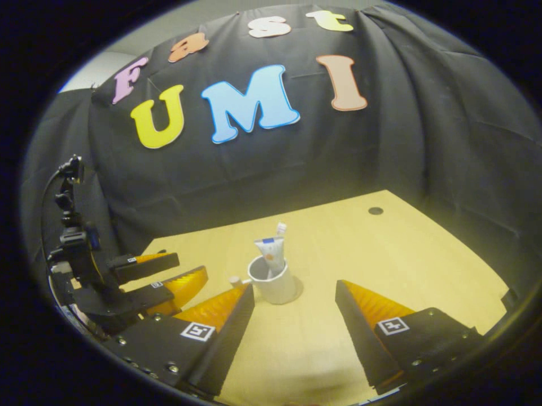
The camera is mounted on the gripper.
Q1. Please give distance of the surface at (417, 245) from the surface at (292, 114).
A1. Approximately 59.4 cm.

Q2. the surface at (389, 282) vs the surface at (417, 245), which is further away
A2. The surface at (417, 245).

Q3. I'd like the distance from the camera to the surface at (401, 326).
A3. Approximately 5.5 cm.

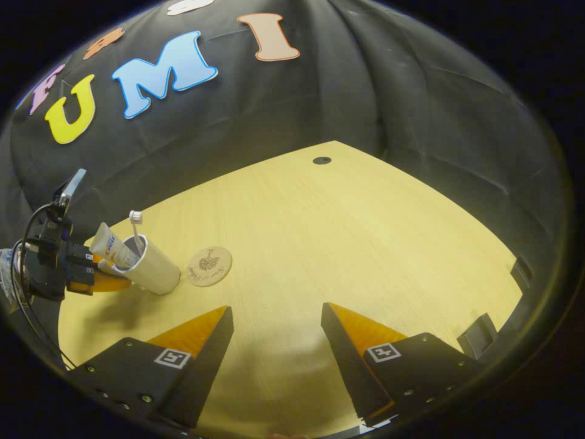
Q4. Please give distance of the surface at (194, 361) from the surface at (214, 290).
A4. Approximately 19.4 cm.

Q5. the surface at (237, 139) vs the surface at (214, 290), which is further away
A5. The surface at (237, 139).

Q6. I'd like the distance from the camera to the surface at (396, 328).
A6. Approximately 16.6 cm.

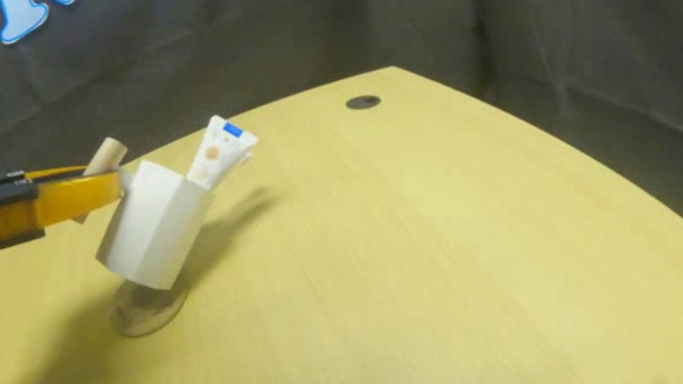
Q7. Please give distance of the surface at (634, 226) from the surface at (311, 18).
A7. Approximately 60.5 cm.

Q8. the surface at (384, 360) vs the surface at (227, 191), which is further away
A8. The surface at (227, 191).

Q9. I'd like the distance from the camera to the surface at (634, 226).
A9. Approximately 27.3 cm.

